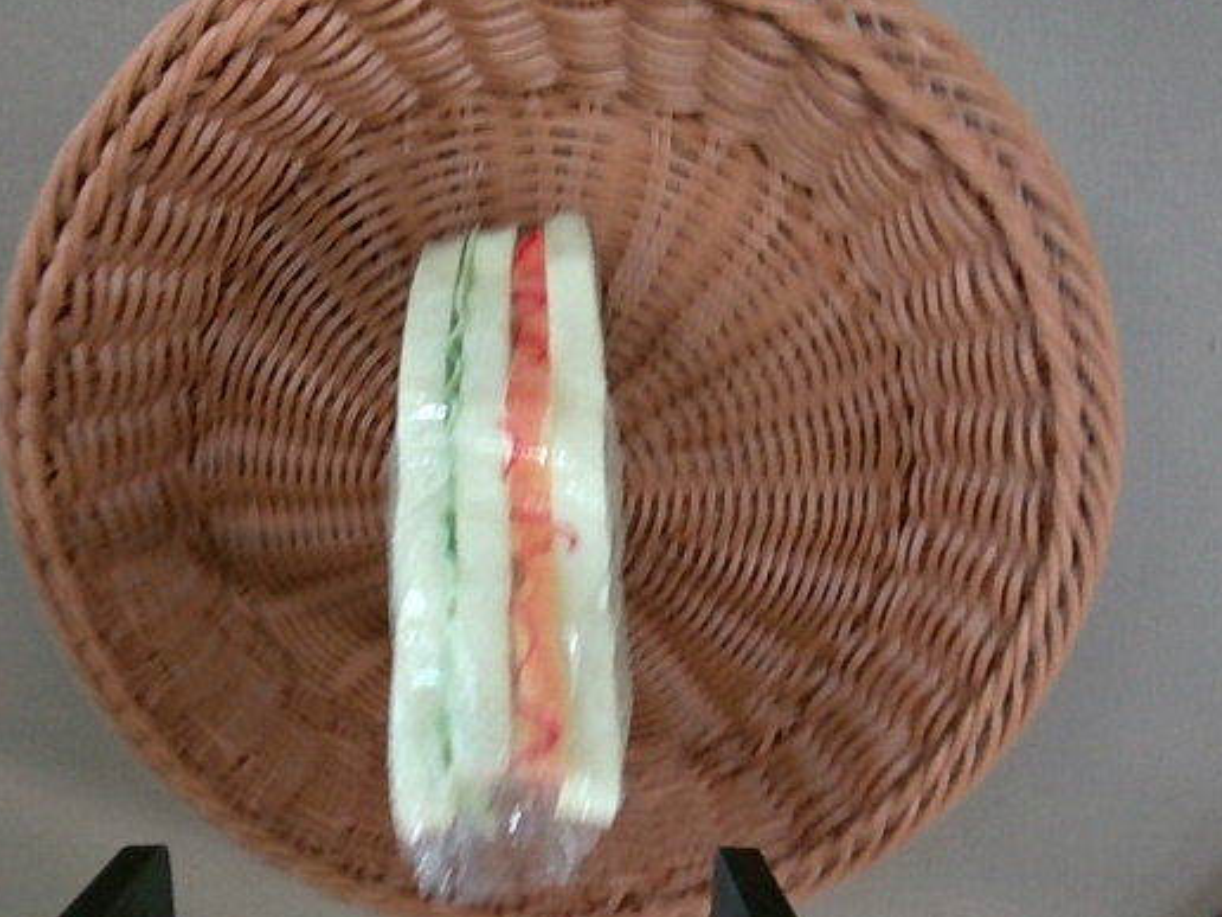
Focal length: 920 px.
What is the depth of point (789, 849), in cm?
28.9
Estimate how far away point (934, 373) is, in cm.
25.1
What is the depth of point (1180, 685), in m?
0.305
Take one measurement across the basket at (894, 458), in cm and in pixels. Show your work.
Physical span ~ 28.9 cm
Opposite edges: (3, 465), (1118, 465)
Span in the image = 1118 - 3 = 1115 px
